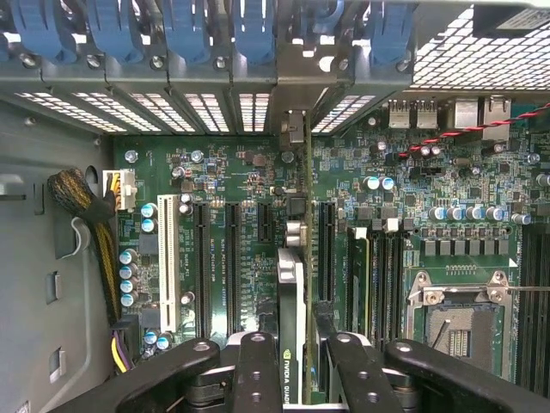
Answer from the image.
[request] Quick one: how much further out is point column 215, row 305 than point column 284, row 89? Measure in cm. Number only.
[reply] 10.5
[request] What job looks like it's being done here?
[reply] A gripper seems to be installing or removing a graphics card in a computer.
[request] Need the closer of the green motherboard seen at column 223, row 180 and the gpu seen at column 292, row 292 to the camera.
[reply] gpu
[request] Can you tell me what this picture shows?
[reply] It shows the inside of a metal computer case with a green circuit board full of slots and components, and a black gripper reaching in around an upright card.
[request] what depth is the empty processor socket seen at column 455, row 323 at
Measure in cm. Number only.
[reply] 23.3
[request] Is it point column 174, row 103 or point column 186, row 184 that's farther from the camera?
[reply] point column 186, row 184
